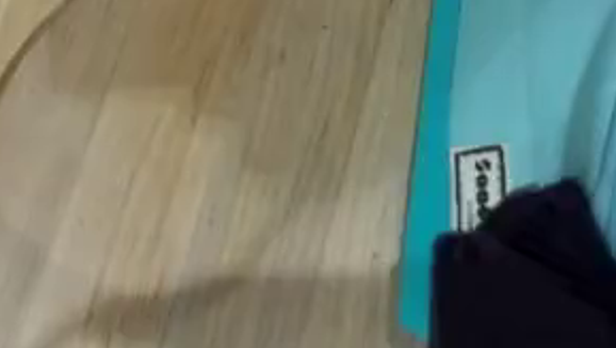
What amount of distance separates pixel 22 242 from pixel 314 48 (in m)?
0.122

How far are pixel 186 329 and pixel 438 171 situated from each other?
3.95 inches

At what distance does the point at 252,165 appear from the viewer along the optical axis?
0.283m

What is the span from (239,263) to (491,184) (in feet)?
0.321

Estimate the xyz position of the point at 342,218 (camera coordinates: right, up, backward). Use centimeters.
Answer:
(1.2, -1.6, -27.5)

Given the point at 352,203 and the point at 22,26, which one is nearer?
the point at 352,203

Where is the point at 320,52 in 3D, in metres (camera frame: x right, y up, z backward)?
(0.005, 0.045, -0.291)

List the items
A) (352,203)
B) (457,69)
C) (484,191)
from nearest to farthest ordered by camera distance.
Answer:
(484,191) → (457,69) → (352,203)

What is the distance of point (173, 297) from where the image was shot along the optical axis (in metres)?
0.274

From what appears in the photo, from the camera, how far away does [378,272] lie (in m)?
0.269

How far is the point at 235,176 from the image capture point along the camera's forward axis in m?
0.282

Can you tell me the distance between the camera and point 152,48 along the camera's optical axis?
297mm

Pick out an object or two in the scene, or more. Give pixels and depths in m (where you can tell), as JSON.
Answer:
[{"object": "small white label", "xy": [476, 193], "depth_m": 0.222}, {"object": "bag", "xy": [563, 7]}]

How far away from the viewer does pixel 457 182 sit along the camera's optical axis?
0.759 feet

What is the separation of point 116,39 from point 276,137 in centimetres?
7.1

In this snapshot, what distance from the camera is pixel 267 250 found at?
275 mm

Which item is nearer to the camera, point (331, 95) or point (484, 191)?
point (484, 191)

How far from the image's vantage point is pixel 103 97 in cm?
29.4
